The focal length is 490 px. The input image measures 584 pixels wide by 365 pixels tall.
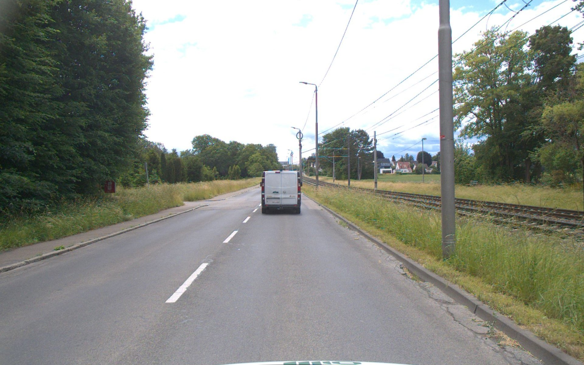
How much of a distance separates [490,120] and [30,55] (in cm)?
4408

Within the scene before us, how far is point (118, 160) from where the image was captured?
24.6 meters

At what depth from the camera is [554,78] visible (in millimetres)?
46982

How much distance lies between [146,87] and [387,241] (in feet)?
71.6

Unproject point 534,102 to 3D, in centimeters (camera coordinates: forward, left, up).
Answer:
(4640, -2248, 694)

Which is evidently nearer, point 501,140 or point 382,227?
point 382,227

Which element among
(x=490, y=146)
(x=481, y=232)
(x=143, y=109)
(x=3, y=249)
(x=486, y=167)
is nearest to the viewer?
(x=481, y=232)

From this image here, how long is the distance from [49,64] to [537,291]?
15.5 metres

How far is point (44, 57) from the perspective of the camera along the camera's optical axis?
16771 millimetres

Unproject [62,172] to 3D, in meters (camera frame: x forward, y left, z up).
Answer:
(20.26, 9.65, 0.27)

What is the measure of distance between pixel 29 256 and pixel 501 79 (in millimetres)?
46662

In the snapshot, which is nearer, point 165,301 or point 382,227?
point 165,301

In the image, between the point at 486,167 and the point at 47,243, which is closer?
the point at 47,243

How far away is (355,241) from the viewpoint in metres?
12.8

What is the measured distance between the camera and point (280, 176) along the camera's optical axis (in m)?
22.0

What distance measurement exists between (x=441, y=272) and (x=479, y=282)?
86 cm

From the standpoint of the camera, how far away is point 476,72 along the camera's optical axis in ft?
156

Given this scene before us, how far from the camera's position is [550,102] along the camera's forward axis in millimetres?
36067

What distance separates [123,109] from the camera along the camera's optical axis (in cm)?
2726

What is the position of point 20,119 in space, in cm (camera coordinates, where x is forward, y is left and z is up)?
(1576, 886, 183)

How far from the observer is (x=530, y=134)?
160 feet

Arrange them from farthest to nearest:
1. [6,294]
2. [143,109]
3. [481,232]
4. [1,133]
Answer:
[143,109] → [1,133] → [481,232] → [6,294]

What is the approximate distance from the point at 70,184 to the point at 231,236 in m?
12.6
